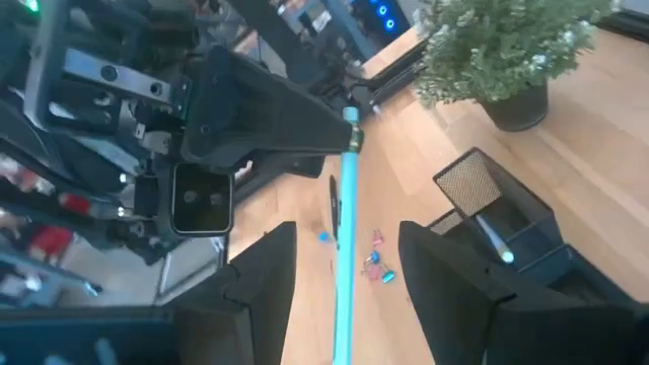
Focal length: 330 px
> How far is the black organizer seen at column 497, row 217 from me, looking through this camera? Report lengths in centimeters. Roughly is fine. Reply in plain English.
Roughly 36 cm from the viewpoint.
> What's the 3D distance the stick seen at column 345, row 217 to the black organizer seen at column 497, row 217? Report lengths in centimeters. Roughly is fine. Reply in plain English.
I get 29 cm.
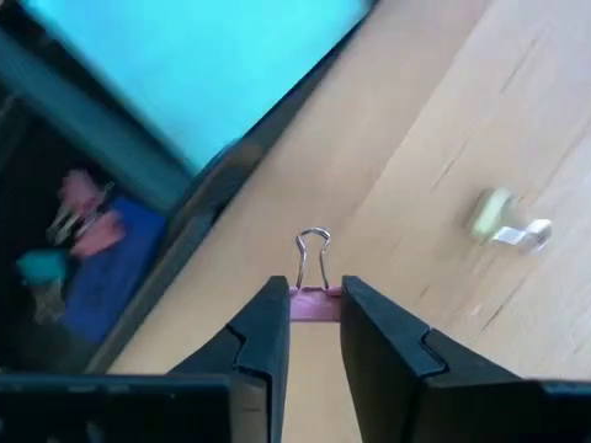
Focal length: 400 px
> How far is the small pink binder clip seen at column 314, row 305 from me, looking through this camera? Report lengths in centimeters. Roughly is fine. Reply in plain English.
Roughly 10 cm from the viewpoint.
> What's the 3D distance the small pink binder clip seen at column 314, row 305 to the pale green clip seen at column 502, row 222? Report lengths in centimeters. Roughly is fine. Reply in plain English.
I get 8 cm.
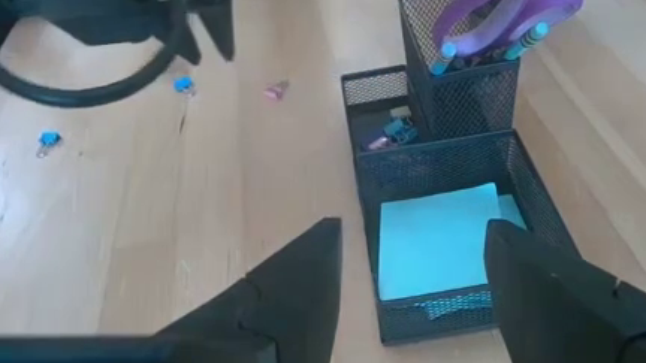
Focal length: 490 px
> How far is the purple-handled scissors seen at column 504, row 11 from me, looking through this camera? Report lengths in centimeters. Roughly is fine. Reply in plain English.
Roughly 21 cm from the viewpoint.
> What's the 3D distance point column 287, row 287 to point column 65, row 51? Report lengths in centimeters. Roughly is fine. Reply in plain English.
I get 60 cm.
